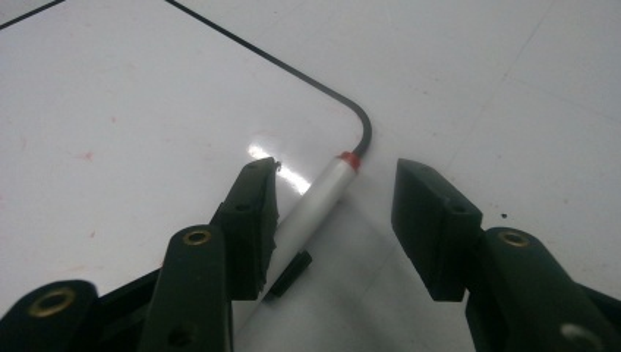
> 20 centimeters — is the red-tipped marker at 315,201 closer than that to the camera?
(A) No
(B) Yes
(B)
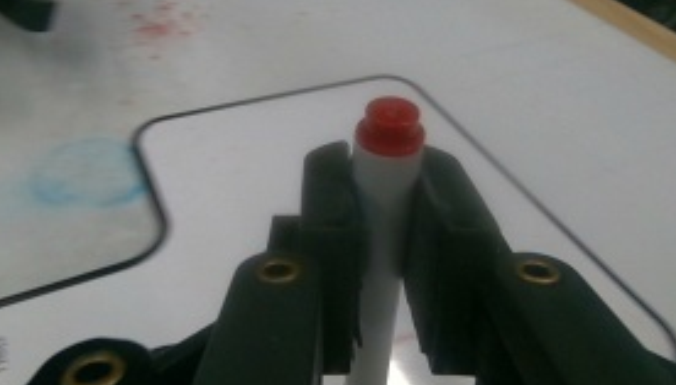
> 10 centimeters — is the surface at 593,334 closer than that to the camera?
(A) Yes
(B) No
(A)
